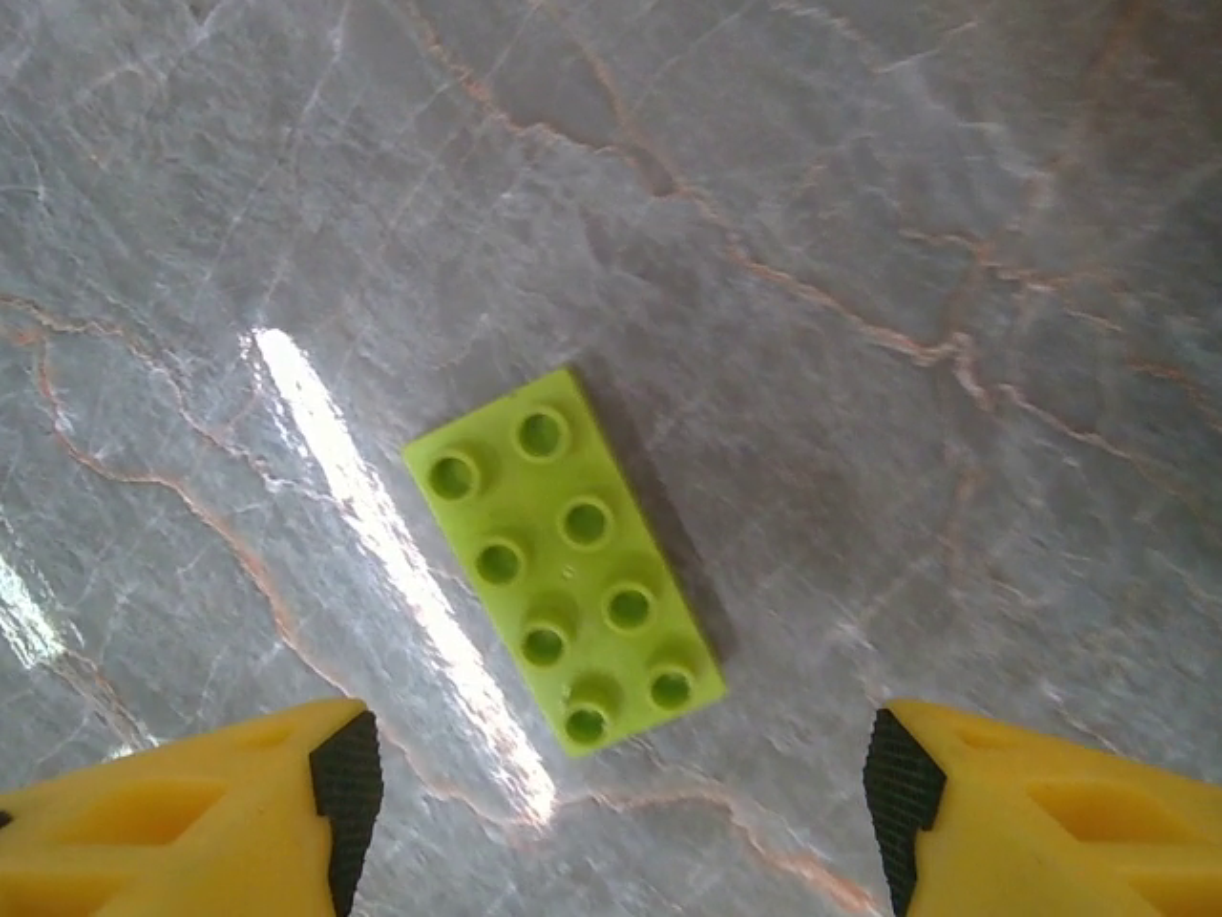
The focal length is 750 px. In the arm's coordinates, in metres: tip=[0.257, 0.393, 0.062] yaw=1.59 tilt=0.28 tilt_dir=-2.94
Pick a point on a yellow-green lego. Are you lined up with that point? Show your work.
Yellow-green lego: pixel (527, 495)
Going straight down, the gripper lands at: (631, 629)
Offset right in the image ≈ -0.018 m
Offset up in the image ≈ 0.022 m
Image right, in the arm's axes = (cos(yaw), sin(yaw)) = (cos(1.59), sin(1.59)) = (-0.019, 1.000)
Image up, in the arm's axes = (-sin(yaw), cos(yaw)) = (-1.000, -0.019)
Move = offset right × image right + offset up × image up = -0.018 × (-0.019, 1.000) + 0.022 × (-1.000, -0.019) = (-0.022, -0.018) m
New position = tip + move = (0.257, 0.393) + (-0.022, -0.018) = (0.235, 0.375) m
Distance to move = √((-0.022)² + (-0.018)²) = 0.028 m
Lined up (within 0.02 m)? 0.028 ≥ 0.02, so no
